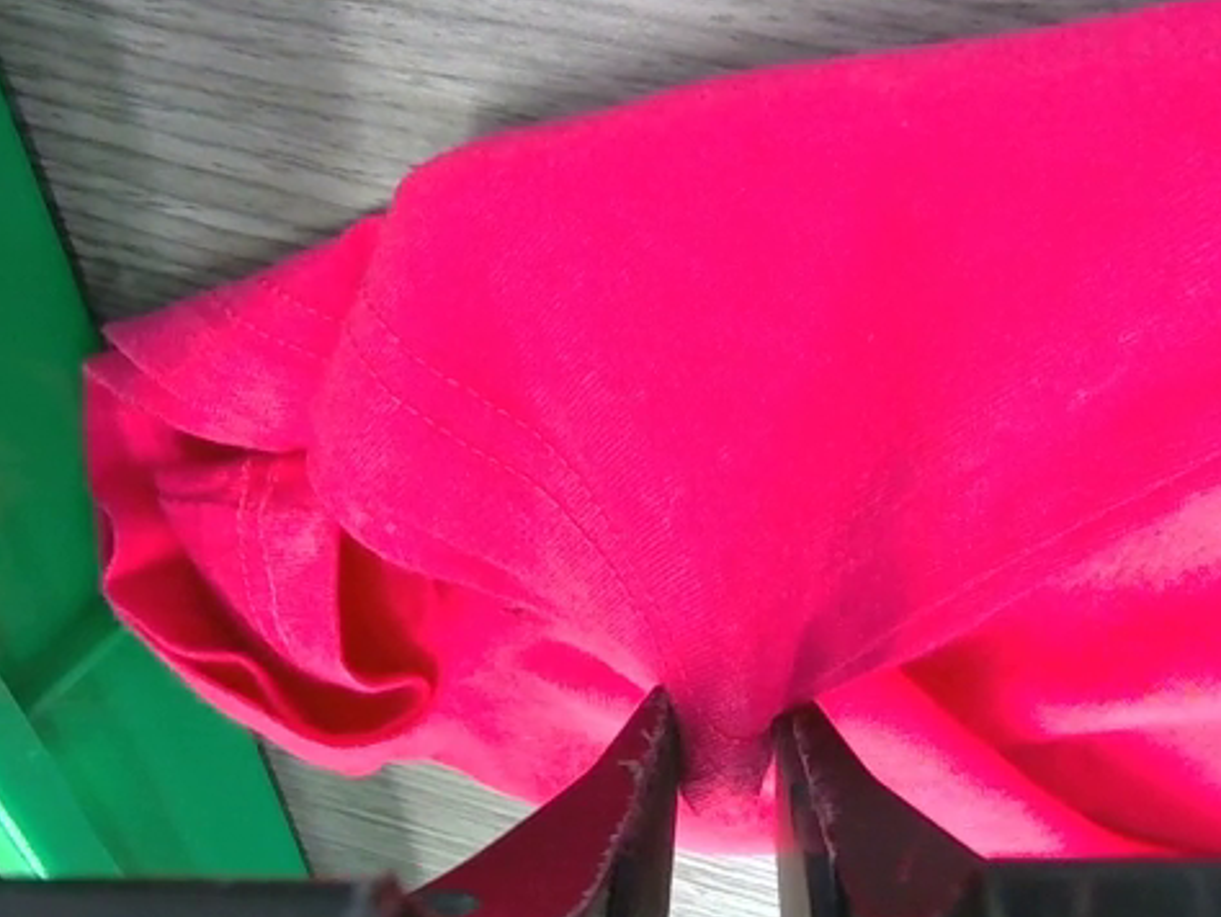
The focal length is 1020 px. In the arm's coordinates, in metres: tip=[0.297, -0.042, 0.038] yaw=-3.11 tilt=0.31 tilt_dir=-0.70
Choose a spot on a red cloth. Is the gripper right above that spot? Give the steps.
Red cloth: at (1075, 400)
Where the gripper would land: (731, 709)
Gap right in the image: about 0.040 m
Gap up in the image: about 0.049 m
Image right, in the arm's axes = (cos(yaw), sin(yaw)) = (cos(-3.11), sin(-3.11)) = (-1.000, -0.032)
Image up, in the arm's axes = (-sin(yaw), cos(yaw)) = (0.032, -1.000)
Move = gap right * image right + gap up * image up = 0.040 * (-1.000, -0.032) + 0.049 * (0.032, -1.000) = (-0.038, -0.050) m
Goal = tip + move = (0.297, -0.042) + (-0.038, -0.050) = (0.259, -0.092) m
Distance to move = sqrt((-0.038)^2 + (-0.050)^2) = 0.063 m
Lined up (within 0.02 m)? 0.063 >= 0.02, so no
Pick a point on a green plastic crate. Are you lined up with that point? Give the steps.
Green plastic crate: at (78, 761)
Where the gripper would land: (731, 709)
Gap right in the image: about -0.107 m
Gap up in the image: about -0.021 m
Image right, in the arm's axes = (cos(yaw), sin(yaw)) = (cos(-3.11), sin(-3.11)) = (-1.000, -0.032)
Image up, in the arm's axes = (-sin(yaw), cos(yaw)) = (0.032, -1.000)
Move = gap right * image right + gap up * image up = -0.107 * (-1.000, -0.032) + (-0.021) * (0.032, -1.000) = (0.106, 0.024) m
Goal = tip + move = (0.297, -0.042) + (0.106, 0.024) = (0.403, -0.018) m
Distance to move = sqrt(0.106^2 + 0.024^2) = 0.109 m
Lined up (within 0.02 m)? 0.109 >= 0.02, so no
